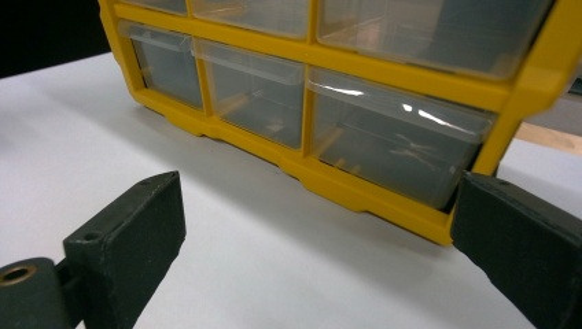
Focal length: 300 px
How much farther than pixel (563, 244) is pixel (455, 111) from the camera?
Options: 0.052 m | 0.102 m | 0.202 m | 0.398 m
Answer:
0.102 m
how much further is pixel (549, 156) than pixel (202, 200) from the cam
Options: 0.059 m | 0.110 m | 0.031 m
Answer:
0.059 m
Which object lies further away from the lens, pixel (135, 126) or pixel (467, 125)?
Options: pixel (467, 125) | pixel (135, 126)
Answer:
pixel (135, 126)
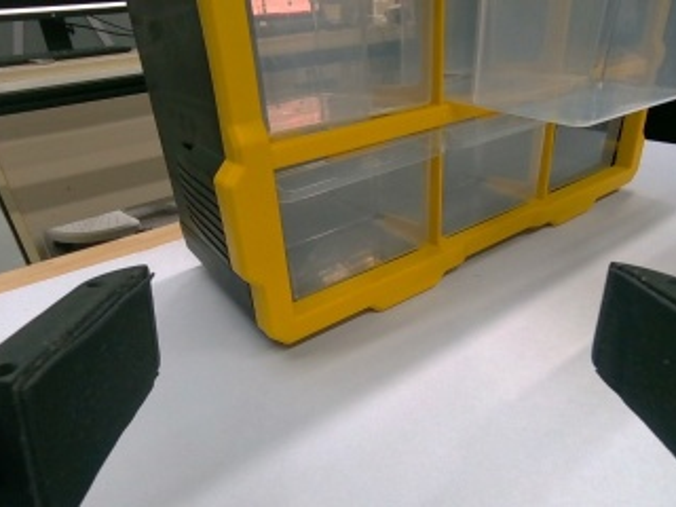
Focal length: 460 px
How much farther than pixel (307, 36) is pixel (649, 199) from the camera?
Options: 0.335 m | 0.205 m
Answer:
0.205 m
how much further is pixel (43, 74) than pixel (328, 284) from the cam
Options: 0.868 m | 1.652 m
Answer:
0.868 m
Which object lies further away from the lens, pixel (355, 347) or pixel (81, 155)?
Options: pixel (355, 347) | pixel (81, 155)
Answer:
pixel (81, 155)
